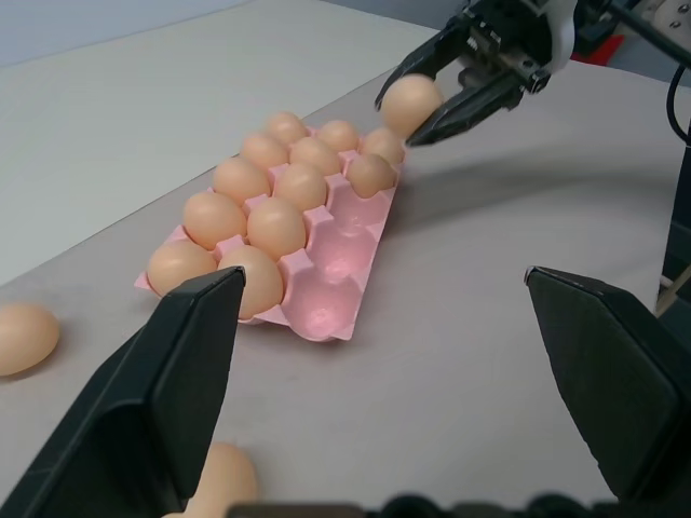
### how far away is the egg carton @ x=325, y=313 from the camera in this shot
10.3 inches

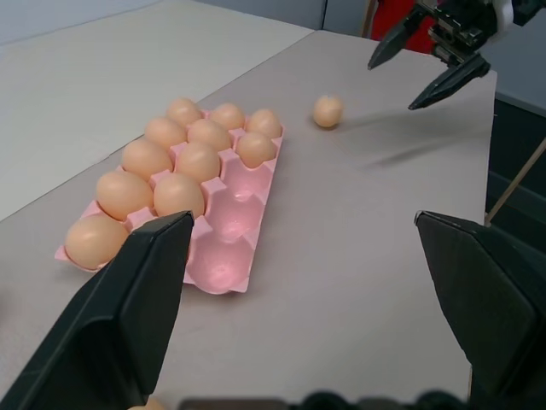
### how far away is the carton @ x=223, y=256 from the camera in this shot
9.8 inches

